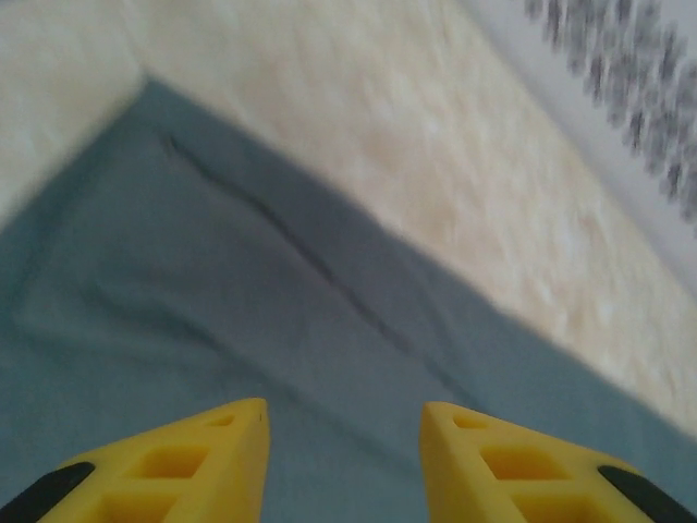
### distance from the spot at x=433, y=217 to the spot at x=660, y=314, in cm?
27.7 cm.

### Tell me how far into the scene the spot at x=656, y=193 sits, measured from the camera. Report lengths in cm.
39.8 cm.

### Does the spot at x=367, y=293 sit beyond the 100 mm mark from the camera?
Yes.

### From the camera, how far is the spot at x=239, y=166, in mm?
232 mm.

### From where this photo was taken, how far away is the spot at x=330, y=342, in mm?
231 mm.

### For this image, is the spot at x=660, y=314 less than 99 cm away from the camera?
Yes.

